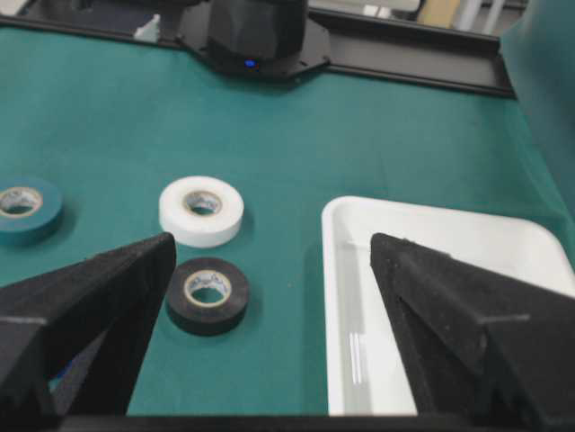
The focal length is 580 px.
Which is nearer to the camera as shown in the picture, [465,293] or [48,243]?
[465,293]

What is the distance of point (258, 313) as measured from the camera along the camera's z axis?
45.8 centimetres

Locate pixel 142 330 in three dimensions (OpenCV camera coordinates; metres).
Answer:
(-0.032, 0.024, 0.132)

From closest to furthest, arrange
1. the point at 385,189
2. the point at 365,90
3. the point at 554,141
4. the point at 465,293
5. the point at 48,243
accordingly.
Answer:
the point at 465,293
the point at 48,243
the point at 385,189
the point at 554,141
the point at 365,90

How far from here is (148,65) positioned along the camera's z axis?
69.9 cm

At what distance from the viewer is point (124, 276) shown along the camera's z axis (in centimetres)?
11.8

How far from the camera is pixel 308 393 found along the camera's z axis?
0.41 meters

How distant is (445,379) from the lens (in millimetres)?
120

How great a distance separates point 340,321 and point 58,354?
13.72 inches

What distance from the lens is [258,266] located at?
49.4 cm

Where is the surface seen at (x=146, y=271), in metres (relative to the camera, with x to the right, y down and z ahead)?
(-0.031, 0.011, 0.132)

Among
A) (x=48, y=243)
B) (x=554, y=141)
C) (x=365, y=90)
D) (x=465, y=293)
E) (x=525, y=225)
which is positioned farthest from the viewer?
(x=365, y=90)

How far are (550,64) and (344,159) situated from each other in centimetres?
30.2

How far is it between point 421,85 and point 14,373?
0.76m

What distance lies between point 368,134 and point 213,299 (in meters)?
0.31

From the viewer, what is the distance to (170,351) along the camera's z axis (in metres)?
0.42

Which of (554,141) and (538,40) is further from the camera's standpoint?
(538,40)

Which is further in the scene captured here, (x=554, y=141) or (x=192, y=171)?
(x=554, y=141)

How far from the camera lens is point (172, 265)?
0.15 metres

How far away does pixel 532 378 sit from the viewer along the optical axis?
7.8 cm

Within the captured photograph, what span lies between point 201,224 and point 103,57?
0.32 metres

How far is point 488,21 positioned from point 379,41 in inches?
75.05

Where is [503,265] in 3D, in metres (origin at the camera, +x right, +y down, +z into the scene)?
(0.205, 0.039, 0.545)
